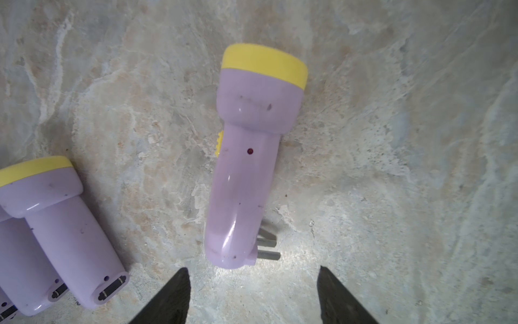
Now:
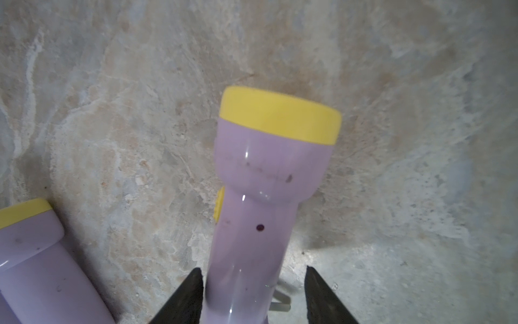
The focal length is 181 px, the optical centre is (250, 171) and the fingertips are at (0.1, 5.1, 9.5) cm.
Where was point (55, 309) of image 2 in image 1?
[77, 250]
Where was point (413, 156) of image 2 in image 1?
[367, 111]
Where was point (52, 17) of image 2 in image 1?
[82, 1]
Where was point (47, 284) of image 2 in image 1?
[71, 228]
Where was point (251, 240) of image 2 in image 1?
[244, 162]
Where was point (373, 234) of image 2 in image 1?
[340, 176]
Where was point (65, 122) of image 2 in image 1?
[89, 90]
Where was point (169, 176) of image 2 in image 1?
[177, 134]
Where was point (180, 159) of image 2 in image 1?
[187, 120]
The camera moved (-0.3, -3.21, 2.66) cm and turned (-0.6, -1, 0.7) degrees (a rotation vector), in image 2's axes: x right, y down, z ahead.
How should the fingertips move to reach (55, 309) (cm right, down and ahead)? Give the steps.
Same point in image 1: (77, 250)
Lens distortion: small
Without the rotation = (77, 250) rotated by (0.6, 1, -0.7) degrees = (85, 249)
Shift in y = 249 − 309 = -60 px
Pixels from centre = 249 − 171 = 78 px
Depth = (focal length × move down − pixels from centre × move ahead) ÷ shift = (181 × (-3.21) − 78 × 2.66) ÷ (-60) = (-581.01 − 207.48) ÷ (-60) = -788.49 ÷ (-60) = 13.1 cm
Right of the camera ≈ -14.2 cm
Down from the camera ≈ 9.3 cm
Offset = (right, down, depth) − fingertips = (-14.2, 9.3, 13.1) − (0.1, 5.1, 9.5) = (-14.3, 4.2, 3.6) cm
Between the fingers? no
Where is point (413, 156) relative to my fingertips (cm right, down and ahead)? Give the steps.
Same point in image 1: (367, 111)
Lens distortion: small
Without the rotation = (367, 111) rotated by (0.6, 1, -0.7) degrees = (371, 107)
Shift in y = 107 − 156 = -49 px
Pixels from centre = 107 − 171 = -64 px
Depth = (focal length × move down − pixels from centre × move ahead) ÷ shift = (181 × (-3.21) − (-64) × 2.66) ÷ (-49) = (-581.01 − (-170.24)) ÷ (-49) = -410.77 ÷ (-49) = 8.4 cm
Right of the camera = (x − centre x) × depth ÷ focal length = (413 − 250) × 8.4 ÷ 181 = 7.6 cm
Down from the camera = (y − centre y) × depth ÷ focal length = (156 − 171) × 8.4 ÷ 181 = -0.7 cm
Offset = (right, down, depth) − fingertips = (7.6, -0.7, 8.4) − (0.1, 5.1, 9.5) = (7.5, -5.8, -1.1) cm
Between the fingers? no
